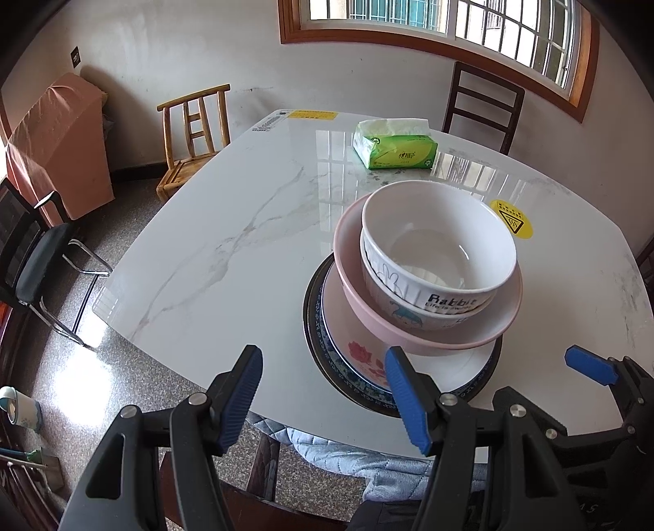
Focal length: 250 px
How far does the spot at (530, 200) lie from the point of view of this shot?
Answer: Its depth is about 0.380 metres.
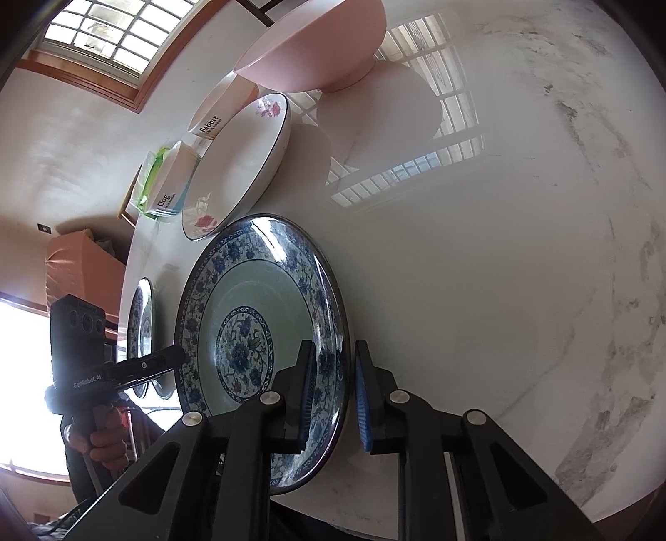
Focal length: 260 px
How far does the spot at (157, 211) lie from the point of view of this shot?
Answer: Its depth is about 0.276 metres.
